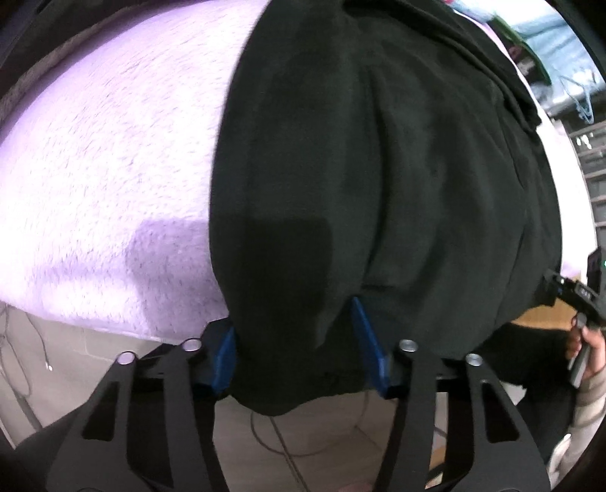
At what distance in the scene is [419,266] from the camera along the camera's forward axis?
0.114 meters

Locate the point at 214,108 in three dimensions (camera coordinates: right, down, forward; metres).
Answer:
(-0.040, -0.064, 0.091)

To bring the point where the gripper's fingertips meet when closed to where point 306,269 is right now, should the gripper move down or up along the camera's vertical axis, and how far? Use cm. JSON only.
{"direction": "up", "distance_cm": 2.5}

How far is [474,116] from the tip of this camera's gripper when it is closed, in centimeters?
20.5

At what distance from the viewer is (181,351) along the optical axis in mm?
68

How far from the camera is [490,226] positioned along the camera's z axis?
0.414 ft

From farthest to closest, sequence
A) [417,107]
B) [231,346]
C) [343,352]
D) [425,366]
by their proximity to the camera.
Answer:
1. [417,107]
2. [343,352]
3. [231,346]
4. [425,366]

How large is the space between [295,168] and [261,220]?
0.025 metres

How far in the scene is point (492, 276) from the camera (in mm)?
132

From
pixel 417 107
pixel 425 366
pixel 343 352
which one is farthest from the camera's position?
pixel 417 107

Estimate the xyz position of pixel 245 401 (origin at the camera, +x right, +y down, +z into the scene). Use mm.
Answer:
(-27, 78, 96)

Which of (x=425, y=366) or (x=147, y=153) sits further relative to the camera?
(x=147, y=153)

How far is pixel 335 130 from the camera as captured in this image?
9.5 cm

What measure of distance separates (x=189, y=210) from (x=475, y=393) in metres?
0.126

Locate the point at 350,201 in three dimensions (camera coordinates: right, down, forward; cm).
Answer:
(2.2, -1.9, 9.8)

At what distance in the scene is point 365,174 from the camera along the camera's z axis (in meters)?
0.102

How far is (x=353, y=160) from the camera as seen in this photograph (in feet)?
0.327

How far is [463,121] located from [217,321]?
205mm

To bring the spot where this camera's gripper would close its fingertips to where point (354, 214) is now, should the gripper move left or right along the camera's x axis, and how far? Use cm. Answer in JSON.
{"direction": "right", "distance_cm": 2.3}

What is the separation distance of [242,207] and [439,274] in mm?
110

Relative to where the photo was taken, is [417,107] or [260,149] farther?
[417,107]

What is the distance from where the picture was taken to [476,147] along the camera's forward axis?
12.7 centimetres

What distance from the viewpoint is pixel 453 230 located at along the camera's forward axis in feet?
0.392

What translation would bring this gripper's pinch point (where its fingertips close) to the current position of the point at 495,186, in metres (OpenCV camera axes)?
(0.154, -0.081, 0.001)

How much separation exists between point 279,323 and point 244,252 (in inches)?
1.27

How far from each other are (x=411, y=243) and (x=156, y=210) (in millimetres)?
123
